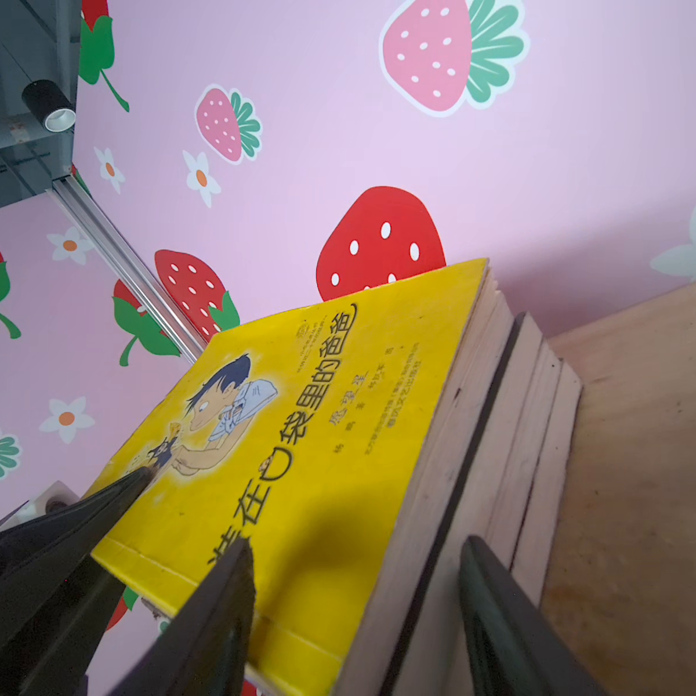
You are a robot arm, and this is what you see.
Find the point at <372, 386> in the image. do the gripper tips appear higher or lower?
The gripper tips are lower in the image.

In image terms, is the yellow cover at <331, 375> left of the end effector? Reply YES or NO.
YES

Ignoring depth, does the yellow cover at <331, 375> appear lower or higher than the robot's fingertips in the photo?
In the photo, the yellow cover at <331, 375> appears higher than the robot's fingertips.

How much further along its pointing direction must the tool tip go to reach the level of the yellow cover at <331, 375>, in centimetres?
About 6.9 centimetres along the axis.

